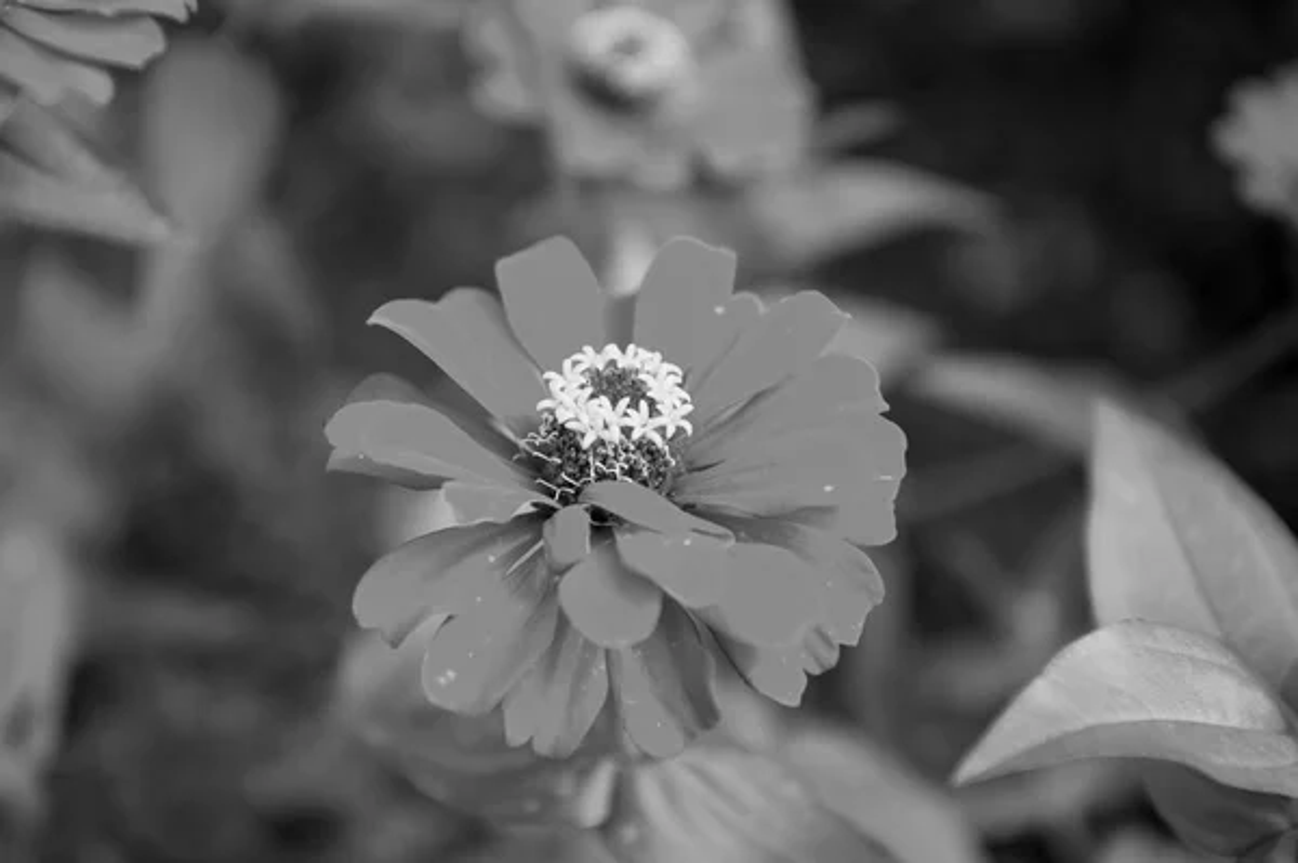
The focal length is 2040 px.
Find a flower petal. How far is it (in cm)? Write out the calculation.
Pixel: (803, 470)
Edge pixels: (673, 494), (905, 448)
Span in pixels = sqrt((905 - 673)^2 + (494 - 448)^2) = 237 px
Actual span ≈ 2.5 cm
Distance = focal length * actual span / span in pixels = 2040 * 2.5 / 237 = 21.5 cm
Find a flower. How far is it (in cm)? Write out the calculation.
Pixel: (626, 498)
Edge pixels: (336, 468), (903, 468)
Span in pixels = 903 - 336 = 567 px
Actual span ≈ 5.9 cm
Distance = focal length * actual span / span in pixels = 2040 * 5.9 / 567 = 21.2 cm
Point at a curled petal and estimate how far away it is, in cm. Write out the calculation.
Pixel: (412, 444)
Edge pixels: (327, 425), (522, 474)
Span in pixels = sqrt((522 - 327)^2 + (474 - 425)^2) = 201 px
Actual span ≈ 2.0 cm
Distance = focal length * actual span / span in pixels = 2040 * 2.0 / 201 = 20.3 cm
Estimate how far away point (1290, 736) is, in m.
0.218
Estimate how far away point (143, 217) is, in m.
0.234
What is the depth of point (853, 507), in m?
0.212
